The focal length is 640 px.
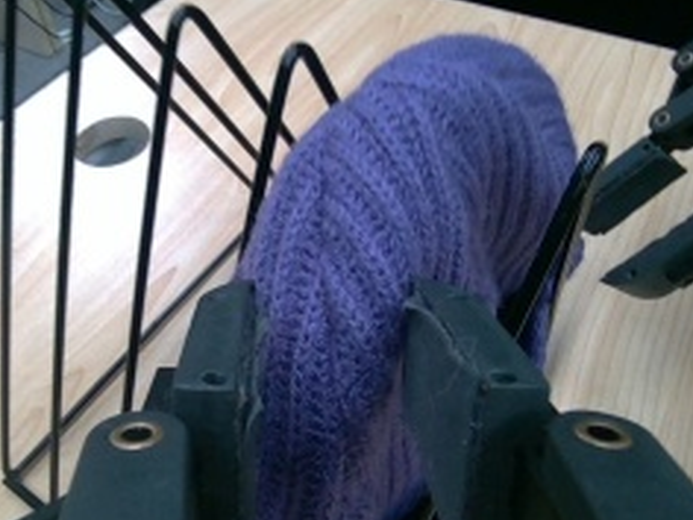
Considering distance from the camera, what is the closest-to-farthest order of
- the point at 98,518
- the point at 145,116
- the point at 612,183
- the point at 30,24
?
1. the point at 98,518
2. the point at 612,183
3. the point at 145,116
4. the point at 30,24

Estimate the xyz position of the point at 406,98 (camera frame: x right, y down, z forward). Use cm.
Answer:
(0.9, -2.6, 10.7)

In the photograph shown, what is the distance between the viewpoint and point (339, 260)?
95 millimetres

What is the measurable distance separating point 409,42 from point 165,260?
24.1 centimetres

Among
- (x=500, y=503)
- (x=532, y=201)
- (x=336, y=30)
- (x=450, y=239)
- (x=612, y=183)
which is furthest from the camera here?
(x=336, y=30)

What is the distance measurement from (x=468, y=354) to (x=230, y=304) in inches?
1.33

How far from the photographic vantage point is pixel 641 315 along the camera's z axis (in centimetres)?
31.2

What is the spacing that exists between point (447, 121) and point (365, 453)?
2.44 inches

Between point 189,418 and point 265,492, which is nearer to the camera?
point 189,418

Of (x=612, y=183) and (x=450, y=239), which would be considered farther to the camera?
(x=612, y=183)

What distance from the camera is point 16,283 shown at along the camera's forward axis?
317mm

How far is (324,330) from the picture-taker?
0.304 feet

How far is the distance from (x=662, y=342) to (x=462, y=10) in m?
0.29

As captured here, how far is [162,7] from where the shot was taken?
1.619 ft

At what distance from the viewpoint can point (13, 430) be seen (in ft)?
0.86

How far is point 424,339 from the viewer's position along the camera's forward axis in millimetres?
92

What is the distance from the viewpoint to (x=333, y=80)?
43.0cm

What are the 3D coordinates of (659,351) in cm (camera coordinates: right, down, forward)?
(13.8, 4.1, 30.0)

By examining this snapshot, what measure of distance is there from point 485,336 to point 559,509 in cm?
2.5

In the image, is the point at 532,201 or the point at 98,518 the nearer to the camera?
the point at 98,518

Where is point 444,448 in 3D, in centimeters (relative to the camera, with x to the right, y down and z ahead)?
(1.3, 2.5, 8.4)

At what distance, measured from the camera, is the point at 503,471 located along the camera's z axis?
7.7 centimetres

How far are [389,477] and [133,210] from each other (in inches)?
10.85
